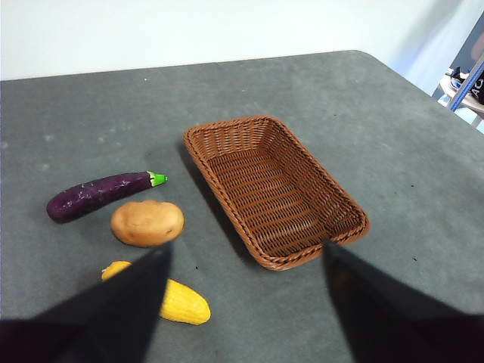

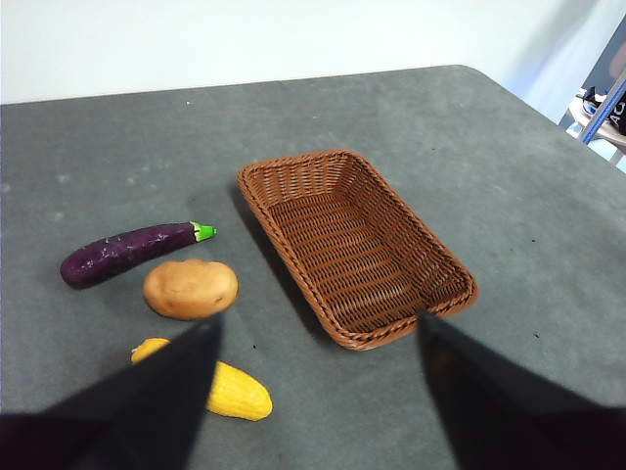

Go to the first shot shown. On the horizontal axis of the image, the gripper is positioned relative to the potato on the right.
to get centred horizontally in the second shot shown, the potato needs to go right.
